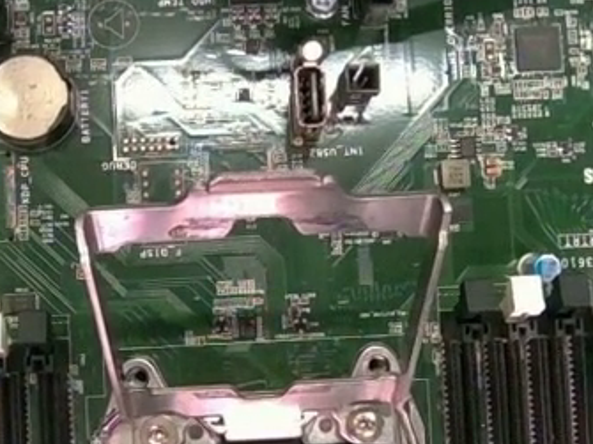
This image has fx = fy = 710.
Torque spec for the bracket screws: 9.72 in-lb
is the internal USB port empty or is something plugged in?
Empty, nothing plugged in.
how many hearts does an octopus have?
An octopus has three hearts.
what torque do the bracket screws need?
The bracket screws need 9.72 in-lb.
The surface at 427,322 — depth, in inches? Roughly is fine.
~7 inches.
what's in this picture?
A close-up of a green circuit board with a shiny metal bracket, a round coin cell battery, an upright USB port and black slots along the bottom corners.
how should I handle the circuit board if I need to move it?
Ground yourself first and hold it by the edges, keeping off the chips and contacts.
